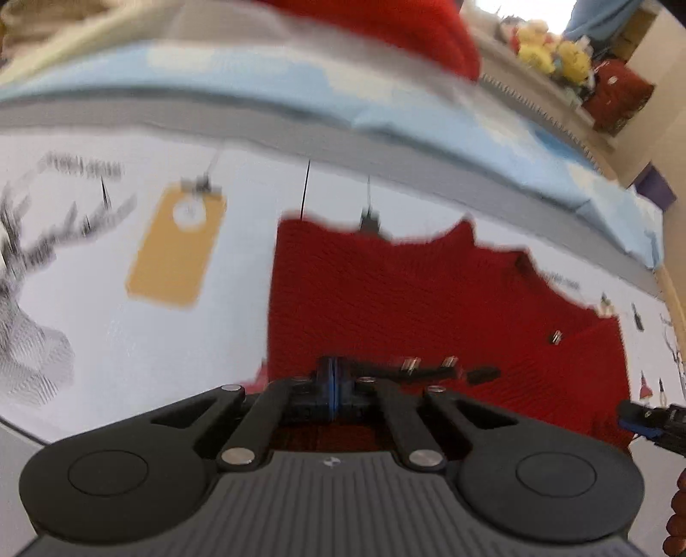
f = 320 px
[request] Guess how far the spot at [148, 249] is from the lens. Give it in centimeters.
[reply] 22.3
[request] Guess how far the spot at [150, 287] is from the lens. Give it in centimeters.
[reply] 20.9
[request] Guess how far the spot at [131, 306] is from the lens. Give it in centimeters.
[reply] 19.8
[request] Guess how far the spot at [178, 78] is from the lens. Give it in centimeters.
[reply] 32.8
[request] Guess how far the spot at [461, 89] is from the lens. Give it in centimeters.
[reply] 48.3
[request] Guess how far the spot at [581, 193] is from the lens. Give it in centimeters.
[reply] 48.7
